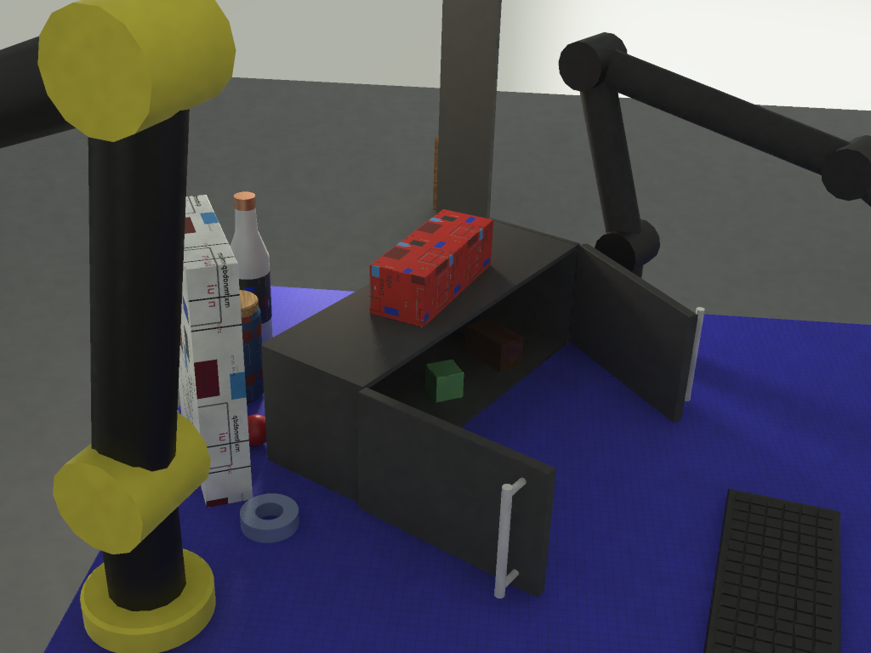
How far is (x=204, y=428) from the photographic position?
1.231 meters

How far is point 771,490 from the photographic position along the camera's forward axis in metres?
1.345

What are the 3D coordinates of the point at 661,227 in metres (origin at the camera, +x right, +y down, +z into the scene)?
(0.890, -0.391, 4.310)

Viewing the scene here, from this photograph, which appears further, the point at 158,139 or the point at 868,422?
the point at 868,422

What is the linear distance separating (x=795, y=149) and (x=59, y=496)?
101.2 centimetres

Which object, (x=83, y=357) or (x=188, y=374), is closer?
(x=188, y=374)

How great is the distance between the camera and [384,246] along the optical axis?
13.375 ft

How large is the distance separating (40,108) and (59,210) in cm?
363.0

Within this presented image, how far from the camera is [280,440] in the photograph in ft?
4.402

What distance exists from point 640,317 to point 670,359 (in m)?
0.077

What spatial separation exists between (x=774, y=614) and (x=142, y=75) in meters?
0.816

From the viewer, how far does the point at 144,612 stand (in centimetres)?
107.9

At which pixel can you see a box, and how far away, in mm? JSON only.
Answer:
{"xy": [213, 354], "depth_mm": 1193}

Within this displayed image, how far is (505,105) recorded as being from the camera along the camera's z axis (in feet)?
18.699

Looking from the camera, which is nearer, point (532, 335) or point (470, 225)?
point (470, 225)

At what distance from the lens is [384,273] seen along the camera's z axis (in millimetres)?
1336

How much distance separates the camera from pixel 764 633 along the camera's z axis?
3.620ft

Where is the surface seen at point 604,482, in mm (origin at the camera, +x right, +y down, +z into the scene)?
(208, 193, 1349)
